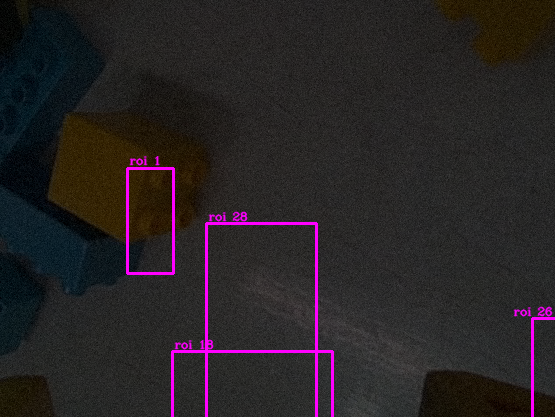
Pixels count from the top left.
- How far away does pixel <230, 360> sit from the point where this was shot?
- ~24.3 centimeters
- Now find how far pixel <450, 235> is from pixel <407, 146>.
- ~2.8 centimeters
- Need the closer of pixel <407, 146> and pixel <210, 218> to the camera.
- pixel <407, 146>
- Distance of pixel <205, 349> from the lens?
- ~24.8 centimeters
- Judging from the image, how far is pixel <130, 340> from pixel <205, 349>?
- ~3.5 centimeters
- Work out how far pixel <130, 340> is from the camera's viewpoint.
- ~26.5 centimeters
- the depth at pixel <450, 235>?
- ~20.0 centimeters
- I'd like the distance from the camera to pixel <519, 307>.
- ~19.4 centimeters
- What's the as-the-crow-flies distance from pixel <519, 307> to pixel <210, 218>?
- ~10.2 centimeters
